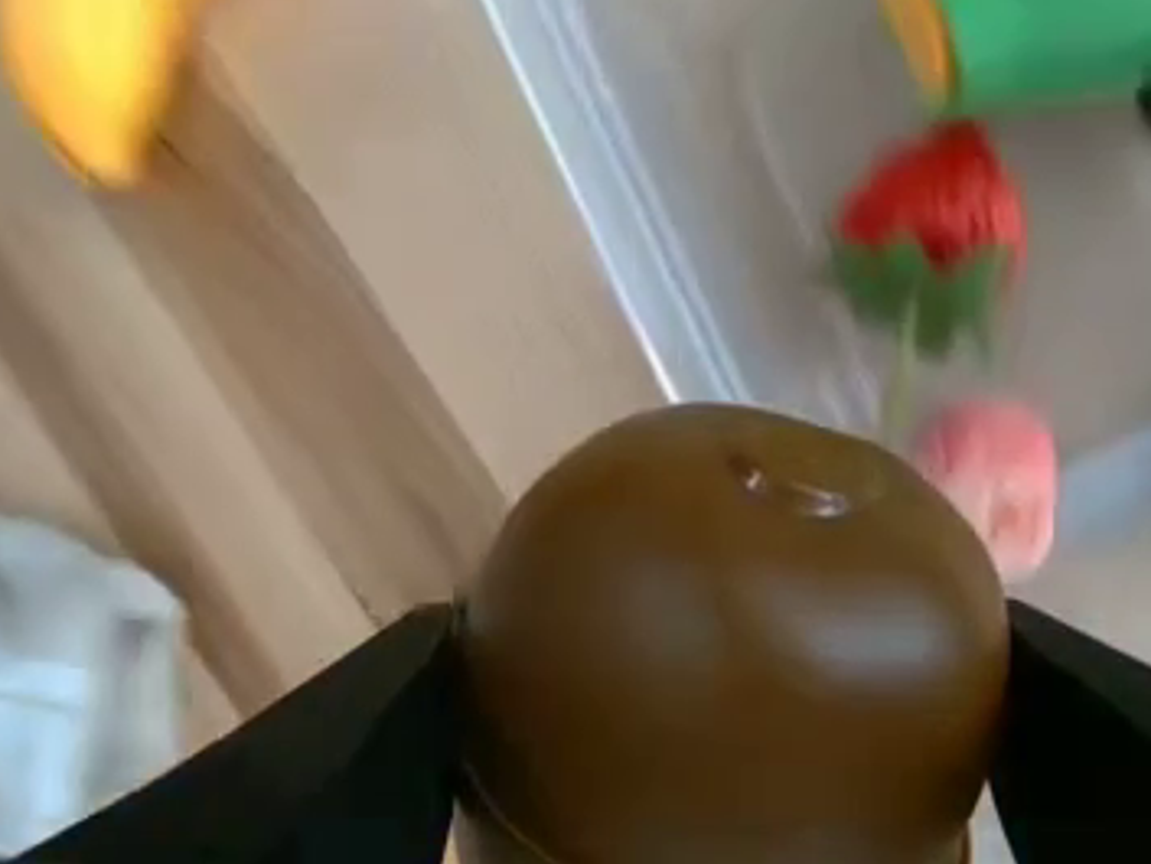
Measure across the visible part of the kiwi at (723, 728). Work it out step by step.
True span ~ 4.4 cm
Edges: (471, 728), (996, 728)
Span in pixels = 996 - 471 = 525 px
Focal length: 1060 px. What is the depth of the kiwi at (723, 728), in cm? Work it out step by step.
Depth = focal length * true span / span in pixels = 1060 * 4.4 / 525 = 8.9 cm
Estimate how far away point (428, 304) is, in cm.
22.0
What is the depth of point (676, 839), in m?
0.083
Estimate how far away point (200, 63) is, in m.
0.220
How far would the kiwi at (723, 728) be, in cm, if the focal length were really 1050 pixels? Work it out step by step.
Depth = focal length * true span / span in pixels = 1050 * 4.4 / 525 = 8.8 cm
